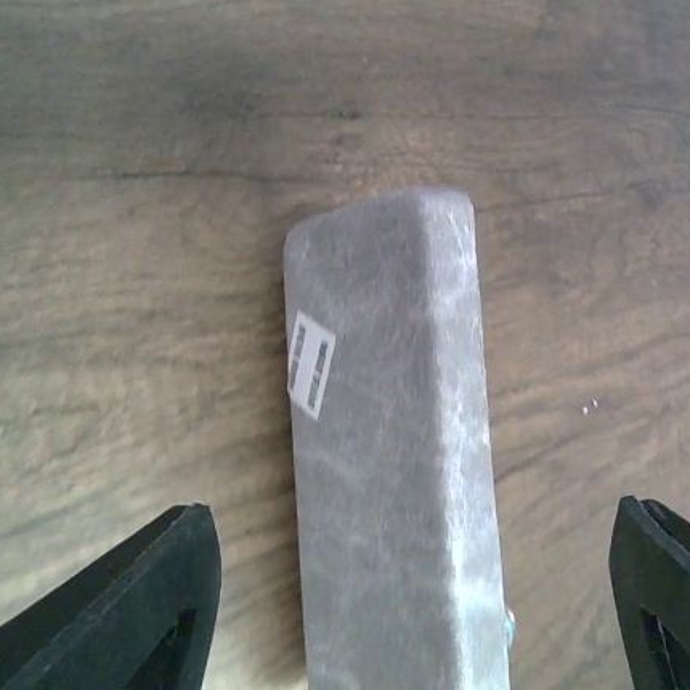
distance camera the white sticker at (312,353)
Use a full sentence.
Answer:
The white sticker at (312,353) has a depth from the camera of 18.2 centimetres.
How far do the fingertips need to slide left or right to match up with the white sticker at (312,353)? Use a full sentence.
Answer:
The left/right displacement of the white sticker at (312,353) relative to the tool tip is 3.0 centimetres left.
